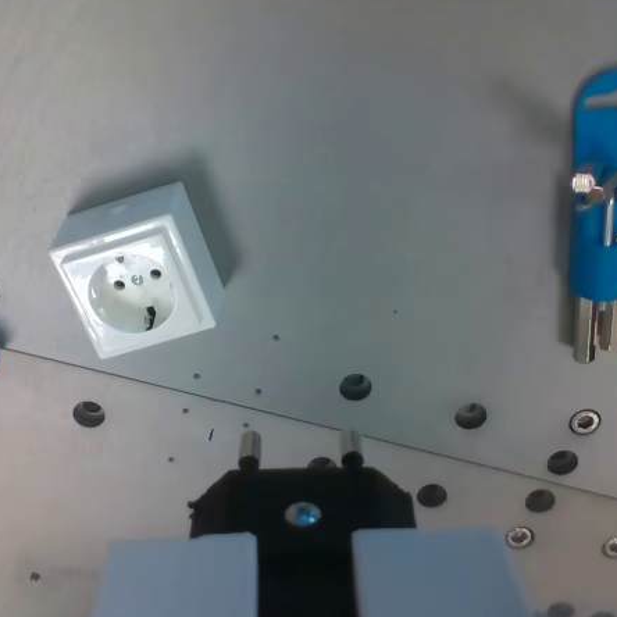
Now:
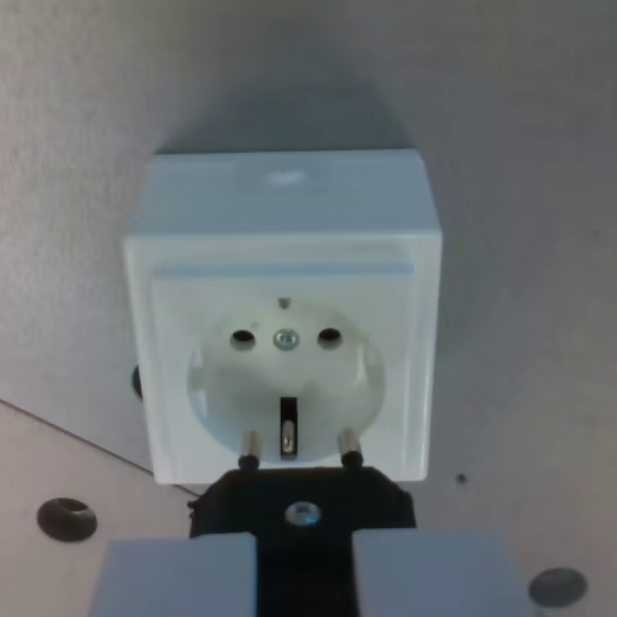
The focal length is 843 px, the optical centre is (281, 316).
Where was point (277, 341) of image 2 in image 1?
[133, 281]
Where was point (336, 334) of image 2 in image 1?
[158, 271]
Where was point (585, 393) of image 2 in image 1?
[316, 275]
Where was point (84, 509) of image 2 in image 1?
[98, 410]
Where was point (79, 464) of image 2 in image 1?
[85, 381]
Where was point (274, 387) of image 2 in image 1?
[140, 303]
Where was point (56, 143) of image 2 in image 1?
[23, 223]
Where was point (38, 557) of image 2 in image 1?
[81, 441]
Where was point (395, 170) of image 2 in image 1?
[165, 193]
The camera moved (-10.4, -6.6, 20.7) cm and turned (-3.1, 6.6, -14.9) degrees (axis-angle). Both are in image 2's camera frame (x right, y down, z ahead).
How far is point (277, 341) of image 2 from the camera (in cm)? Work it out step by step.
Match in image 1: (133, 281)
Lens distortion: small
With the camera's turn undone = (133, 281) rotated by (3.1, -6.6, 14.9) degrees = (51, 183)
Disparity in x = 51 - 277 = -226 px
Pixels from centre = 51 - 281 = -230 px
Depth = (focal length · move right - pixels from centre · move ahead) / disparity = (843 · (-10.4) - (-230) · 20.7) / (-226) = (-8767.2 - (-4761)) / (-226) = -4006.2 / (-226) = 17.7 cm
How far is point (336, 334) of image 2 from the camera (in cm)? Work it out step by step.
Match in image 1: (158, 271)
Lens distortion: small
With the camera's turn undone = (158, 271) rotated by (3.1, -6.6, 14.9) degrees = (79, 180)
Disparity in x = 79 - 336 = -257 px
Pixels from centre = 79 - 281 = -202 px
Depth = (focal length · move right - pixels from centre · move ahead) / disparity = (843 · (-10.4) - (-202) · 20.7) / (-257) = (-8767.2 - (-4181.4)) / (-257) = -4585.8 / (-257) = 17.8 cm
